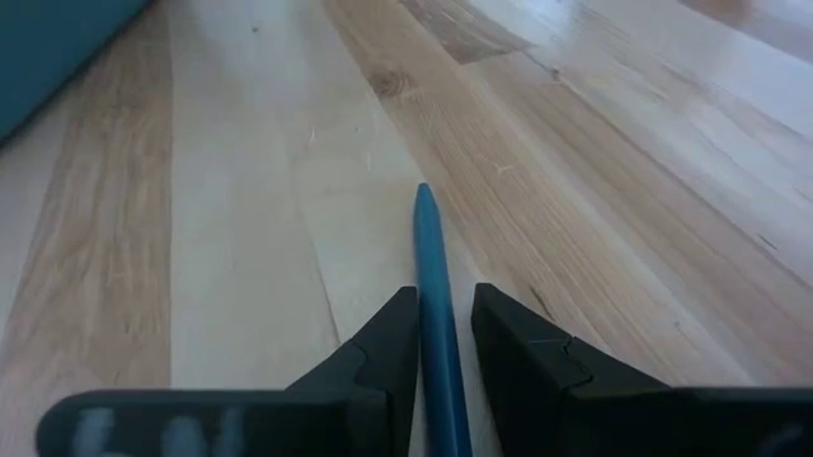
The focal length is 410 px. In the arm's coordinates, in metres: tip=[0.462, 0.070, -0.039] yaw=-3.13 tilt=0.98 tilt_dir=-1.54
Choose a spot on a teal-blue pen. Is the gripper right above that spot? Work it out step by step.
Teal-blue pen: at (433, 298)
Going straight down, the gripper lands at: (448, 301)
Error right in the image ≈ -0.005 m
Error up in the image ≈ -0.013 m
Image right, in the arm's axes = (cos(yaw), sin(yaw)) = (cos(-3.13), sin(-3.13)) = (-1.000, -0.012)
Image up, in the arm's axes = (-sin(yaw), cos(yaw)) = (0.012, -1.000)
Move = error right × image right + error up × image up = -0.005 × (-1.000, -0.012) + (-0.013) × (0.012, -1.000) = (0.005, 0.013) m
Target = tip + move = (0.462, 0.070) + (0.005, 0.013) = (0.467, 0.083) m
Length of the move = √(0.005² + 0.013²) = 0.014 m
Lined up (within 0.02 m)? 0.014 < 0.02, so yes
